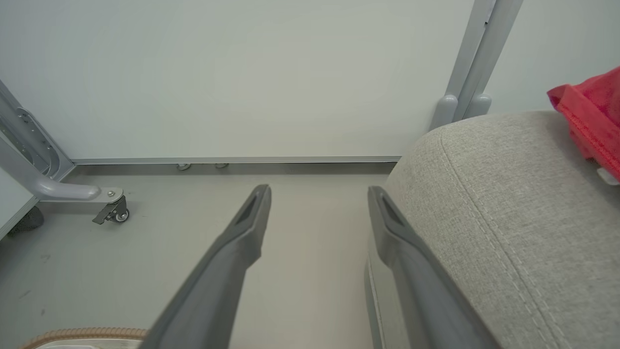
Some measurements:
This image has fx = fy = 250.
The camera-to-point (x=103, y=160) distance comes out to 63.8 cm.
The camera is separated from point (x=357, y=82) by 47.5 cm.
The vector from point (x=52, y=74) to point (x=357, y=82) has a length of 62.9 cm.
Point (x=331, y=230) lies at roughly 54.0 cm from the camera.
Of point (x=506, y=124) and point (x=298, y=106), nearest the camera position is point (x=506, y=124).
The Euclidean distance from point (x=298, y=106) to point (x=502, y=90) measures 41.2 cm.
